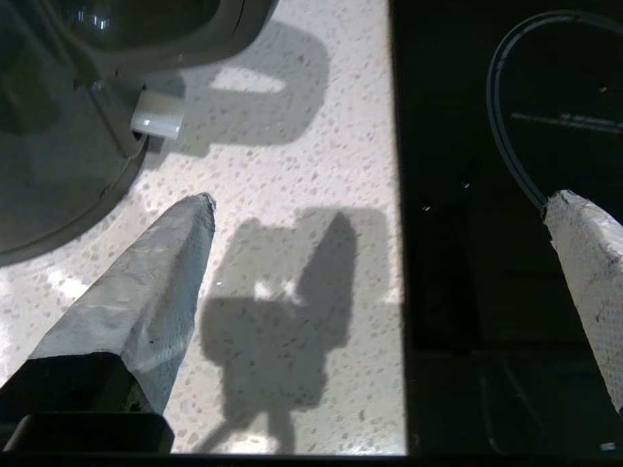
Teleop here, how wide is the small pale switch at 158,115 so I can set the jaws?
around 18 mm
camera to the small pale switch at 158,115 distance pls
around 173 mm
